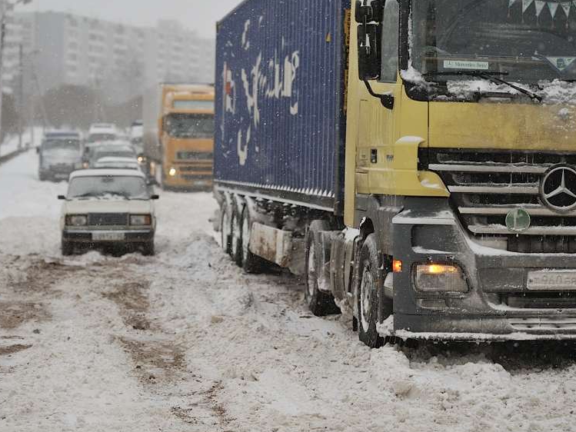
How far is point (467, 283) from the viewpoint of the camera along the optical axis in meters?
8.23

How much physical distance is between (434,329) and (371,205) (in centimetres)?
139

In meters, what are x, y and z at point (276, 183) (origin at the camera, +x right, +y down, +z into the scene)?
(-0.15, -0.43, 14.14)

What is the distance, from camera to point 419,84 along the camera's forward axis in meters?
8.20

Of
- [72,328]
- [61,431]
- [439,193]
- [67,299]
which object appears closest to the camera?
[61,431]

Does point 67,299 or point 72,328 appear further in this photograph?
point 67,299

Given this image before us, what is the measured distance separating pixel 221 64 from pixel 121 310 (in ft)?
27.8

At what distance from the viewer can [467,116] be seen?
814cm

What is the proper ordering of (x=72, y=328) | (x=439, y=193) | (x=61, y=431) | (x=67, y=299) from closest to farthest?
1. (x=61, y=431)
2. (x=439, y=193)
3. (x=72, y=328)
4. (x=67, y=299)

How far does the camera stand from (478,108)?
8.15 meters

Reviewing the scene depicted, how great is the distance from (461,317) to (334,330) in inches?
113

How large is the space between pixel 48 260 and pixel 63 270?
1490 millimetres

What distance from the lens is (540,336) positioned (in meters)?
8.31

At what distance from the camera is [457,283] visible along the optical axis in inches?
324

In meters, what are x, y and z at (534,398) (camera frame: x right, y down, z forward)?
(1.67, 1.24, 7.27)

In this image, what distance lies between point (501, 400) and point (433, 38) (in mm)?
2842

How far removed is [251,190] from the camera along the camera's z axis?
53.1 feet

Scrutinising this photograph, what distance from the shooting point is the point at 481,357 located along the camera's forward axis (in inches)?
339

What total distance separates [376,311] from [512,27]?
101 inches

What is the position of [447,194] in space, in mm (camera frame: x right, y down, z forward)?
(1214, -161, 8158)

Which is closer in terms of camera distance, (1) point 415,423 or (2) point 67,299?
(1) point 415,423

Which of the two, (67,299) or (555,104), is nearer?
(555,104)

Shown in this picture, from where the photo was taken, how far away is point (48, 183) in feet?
149
